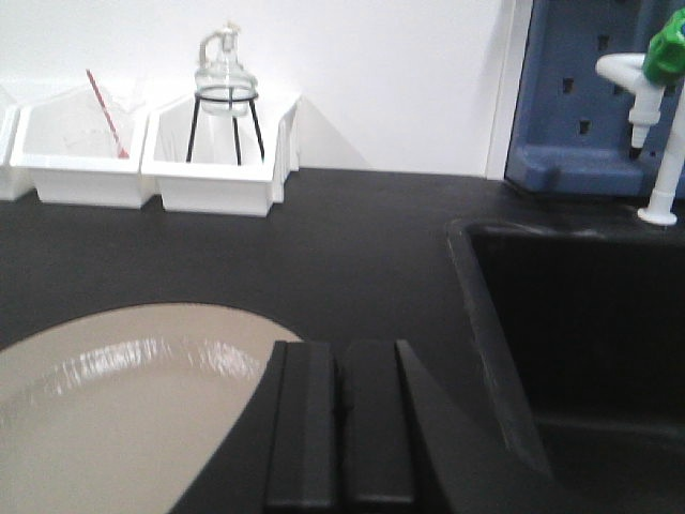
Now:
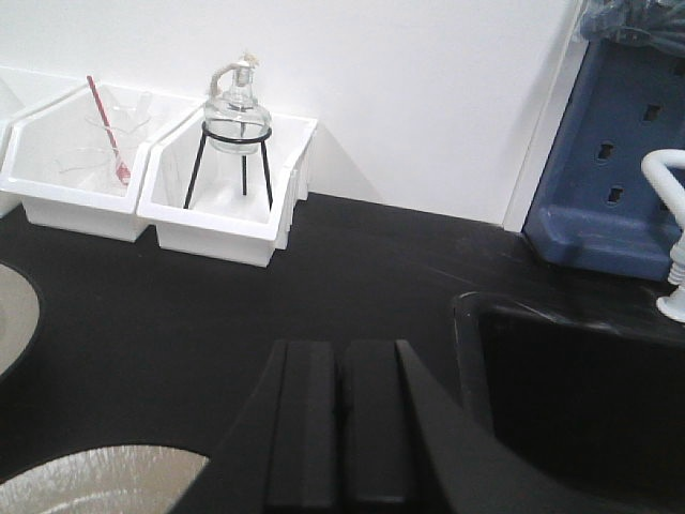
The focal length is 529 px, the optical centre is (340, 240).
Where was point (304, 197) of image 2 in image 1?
[296, 168]
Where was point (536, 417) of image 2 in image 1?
[541, 337]
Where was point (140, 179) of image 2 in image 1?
[142, 141]
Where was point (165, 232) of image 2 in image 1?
[169, 192]
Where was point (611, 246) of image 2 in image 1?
[586, 168]
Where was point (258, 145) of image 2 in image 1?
[247, 105]
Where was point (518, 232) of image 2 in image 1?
[501, 179]
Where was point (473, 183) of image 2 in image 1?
[452, 138]
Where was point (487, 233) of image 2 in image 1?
[471, 181]
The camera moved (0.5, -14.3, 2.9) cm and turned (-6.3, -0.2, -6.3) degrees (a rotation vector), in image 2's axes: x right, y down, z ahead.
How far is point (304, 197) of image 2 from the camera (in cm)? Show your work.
In image 1: (296, 168)
Lens distortion: small
Without the rotation = (296, 168) rotated by (6.3, 0.2, 6.3) degrees = (309, 103)
Disparity in y = 103 - 197 = -94 px
Pixels from centre = 103 - 240 = -137 px
Depth = (focal length * move down - pixels from centre * move ahead) / disparity = (529 * (-14.3) - (-137) * 2.9) / (-94) = (-7564.7 - (-397.3)) / (-94) = -7167.4 / (-94) = 76.2 cm
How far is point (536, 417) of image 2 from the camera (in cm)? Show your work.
In image 1: (541, 337)
Lens distortion: small
Without the rotation = (541, 337) rotated by (6.3, 0.2, 6.3) degrees = (531, 299)
Disparity in y = 299 - 417 = -118 px
Pixels from centre = 299 - 240 = 59 px
Depth = (focal length * move down - pixels from centre * move ahead) / disparity = (529 * (-14.3) - 59 * 2.9) / (-118) = (-7564.7 - 171.1) / (-118) = -7735.8 / (-118) = 65.6 cm
